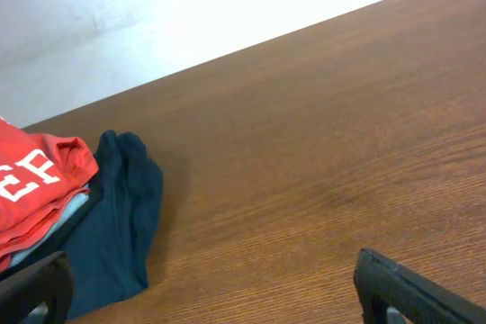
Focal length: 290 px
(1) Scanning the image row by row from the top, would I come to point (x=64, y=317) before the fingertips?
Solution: No
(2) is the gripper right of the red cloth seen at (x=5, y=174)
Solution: Yes
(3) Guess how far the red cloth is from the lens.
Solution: 11.1 in
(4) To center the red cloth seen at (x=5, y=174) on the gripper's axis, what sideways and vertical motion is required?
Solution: Left 8.0 in, then down 2.4 in
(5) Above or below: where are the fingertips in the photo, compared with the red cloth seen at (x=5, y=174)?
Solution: Below
